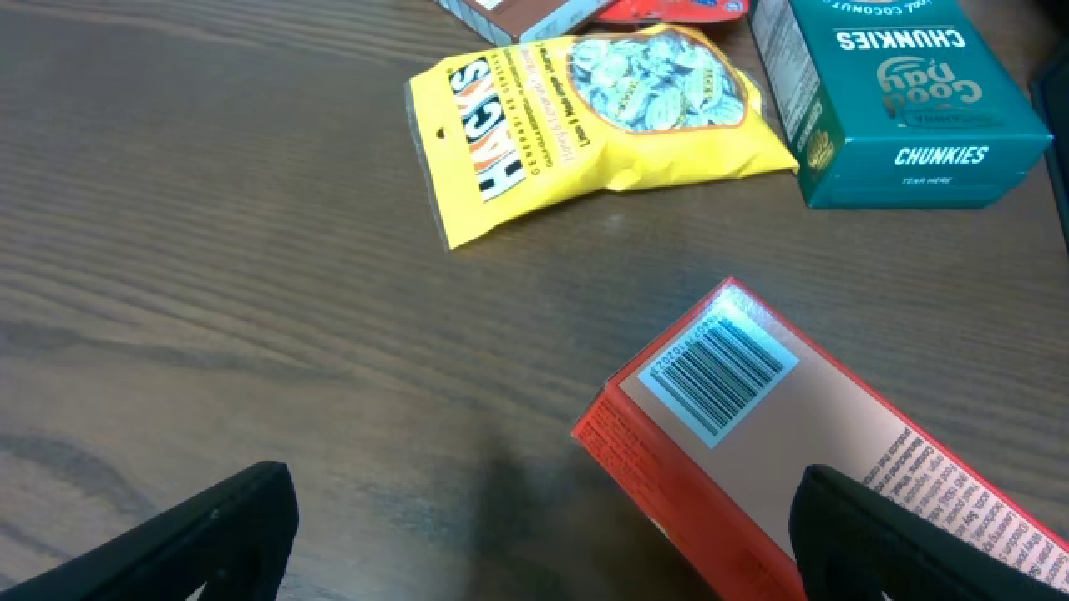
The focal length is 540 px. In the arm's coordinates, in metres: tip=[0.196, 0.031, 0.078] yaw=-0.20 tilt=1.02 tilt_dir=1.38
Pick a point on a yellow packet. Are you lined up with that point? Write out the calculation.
Yellow packet: at (562, 117)
Spot straight below the gripper: (538, 559)
Offset right in the image: about 0.009 m
Offset up in the image: about 0.173 m
Image right, in the arm's axes = (cos(yaw), sin(yaw)) = (cos(-0.20), sin(-0.20)) = (0.980, -0.199)
Image up, in the arm's axes = (-sin(yaw), cos(yaw)) = (0.199, 0.980)
Move = offset right * image right + offset up * image up = 0.009 * (0.980, -0.199) + 0.173 * (0.199, 0.980) = (0.043, 0.168) m
Goal = tip + move = (0.196, 0.031) + (0.043, 0.168) = (0.239, 0.199) m
Distance to move = sqrt(0.043^2 + 0.168^2) = 0.173 m
Lined up (within 0.02 m)? 0.173 >= 0.02, so no
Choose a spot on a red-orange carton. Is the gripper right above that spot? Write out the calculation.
Red-orange carton: at (732, 408)
Spot straight below the gripper: (538, 559)
Offset right in the image: about 0.055 m
Offset up in the image: about 0.035 m
Image right, in the arm's axes = (cos(yaw), sin(yaw)) = (cos(-0.20), sin(-0.20)) = (0.980, -0.199)
Image up, in the arm's axes = (-sin(yaw), cos(yaw)) = (0.199, 0.980)
Move = offset right * image right + offset up * image up = 0.055 * (0.980, -0.199) + 0.035 * (0.199, 0.980) = (0.061, 0.023) m
Goal = tip + move = (0.196, 0.031) + (0.061, 0.023) = (0.257, 0.054) m
Distance to move = sqrt(0.061^2 + 0.023^2) = 0.065 m
Lined up (within 0.02 m)? 0.065 >= 0.02, so no
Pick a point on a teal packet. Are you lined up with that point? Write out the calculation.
Teal packet: at (919, 134)
Spot straight below the gripper: (538, 559)
Offset right in the image: about 0.148 m
Offset up in the image: about 0.145 m
Image right, in the arm's axes = (cos(yaw), sin(yaw)) = (cos(-0.20), sin(-0.20)) = (0.980, -0.199)
Image up, in the arm's axes = (-sin(yaw), cos(yaw)) = (0.199, 0.980)
Move = offset right * image right + offset up * image up = 0.148 * (0.980, -0.199) + 0.145 * (0.199, 0.980) = (0.174, 0.113) m
Goal = tip + move = (0.196, 0.031) + (0.174, 0.113) = (0.370, 0.144) m
Distance to move = sqrt(0.174^2 + 0.113^2) = 0.207 m
Lined up (within 0.02 m)? 0.207 >= 0.02, so no
